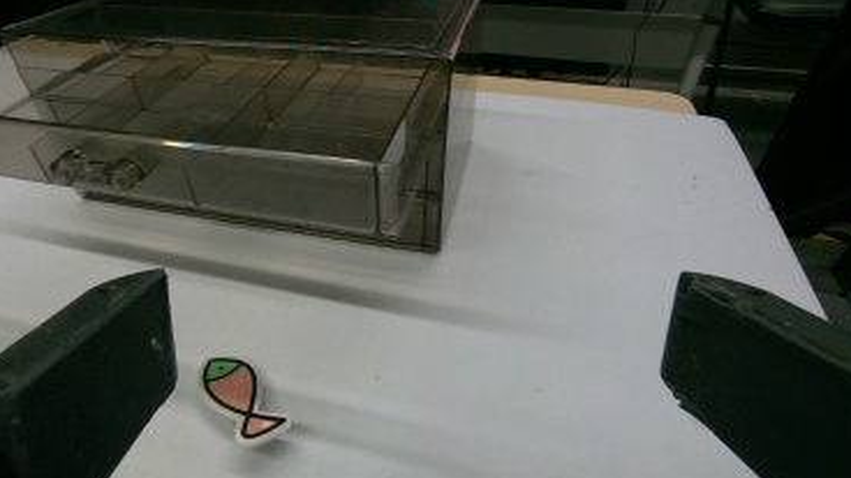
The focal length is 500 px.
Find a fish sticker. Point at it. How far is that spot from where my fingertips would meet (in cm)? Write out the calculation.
Where the fingertips would meet: at (411, 282), depth ≈ 11.2 cm
Fish sticker: at (230, 382), depth ≈ 20.3 cm
Ahead = object depth − fingertip depth = 20.3 − 11.2 = 9.1 cm
Right of the fingertips ≈ -6.6 cm
Down from the fingertips ≈ 4.6 cm
Straight-line distance = √(ahead² + right² + down²) = √(9.1² + (-6.6)² + 4.6²) = 12.1 cm
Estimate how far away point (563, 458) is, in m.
0.182
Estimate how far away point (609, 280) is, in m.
0.252
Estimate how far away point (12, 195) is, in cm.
33.0
